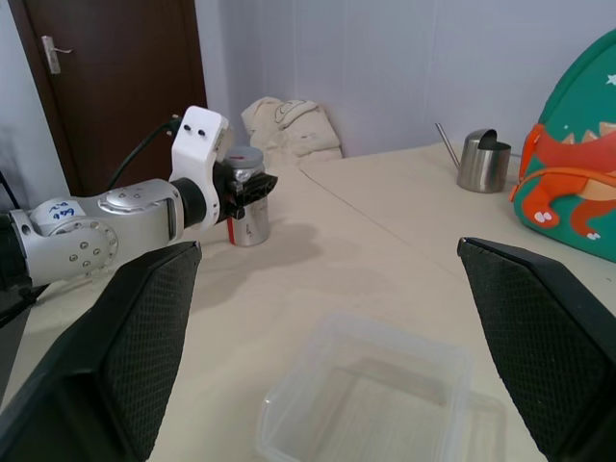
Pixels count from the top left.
Find the distance between the jar located at column 251, row 219 and the camera. 457 mm
Order point column 28, row 267 and point column 572, row 360 by distance to the camera: which is closest? point column 572, row 360
What is the distance between the camera and point column 369, row 371? 295 mm
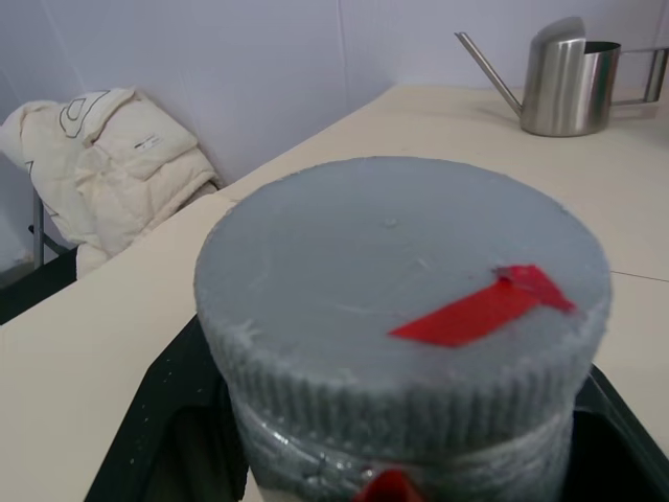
Find the distance between point column 287, row 209 and the camera. 65 mm
Order point column 626, row 441 and point column 601, row 66 by distance to the camera: which is closest? point column 626, row 441
What is the distance between the camera and point column 572, row 416? 60 mm
